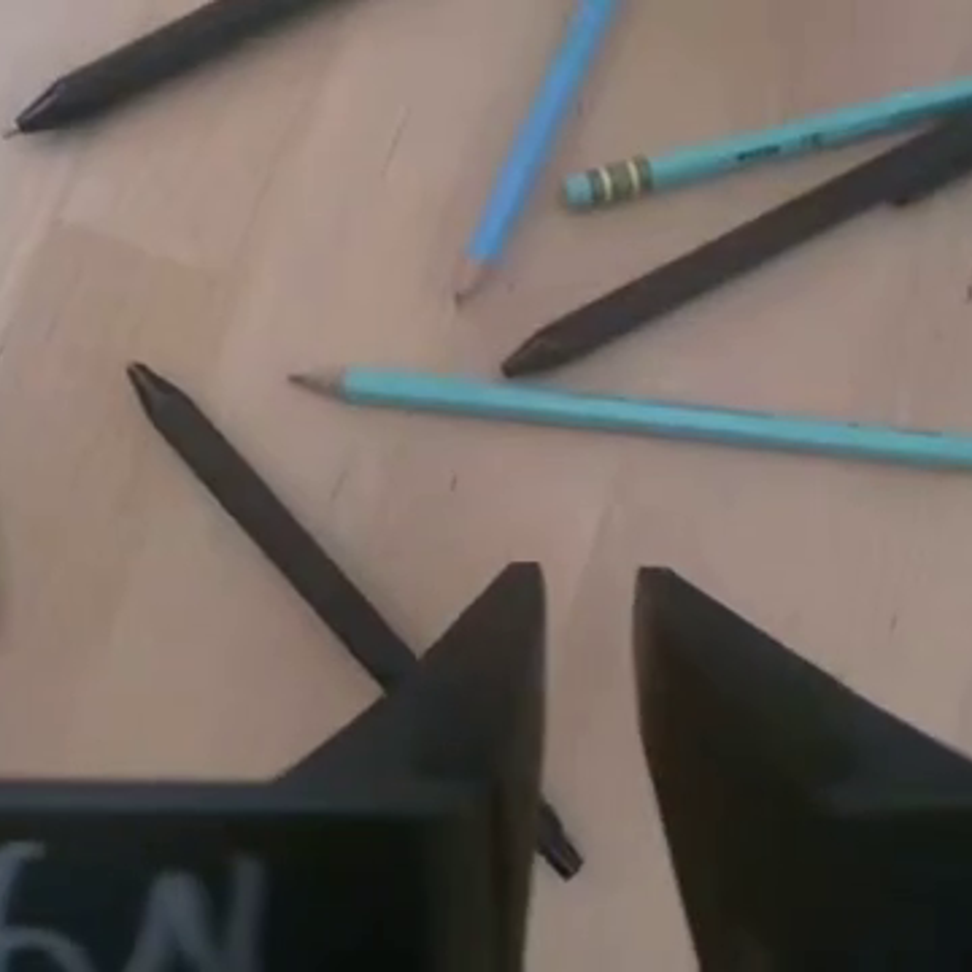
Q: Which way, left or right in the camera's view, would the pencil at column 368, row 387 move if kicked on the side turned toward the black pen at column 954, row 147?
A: left
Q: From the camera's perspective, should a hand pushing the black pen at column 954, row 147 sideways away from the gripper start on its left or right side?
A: left
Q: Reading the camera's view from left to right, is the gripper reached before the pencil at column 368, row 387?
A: no
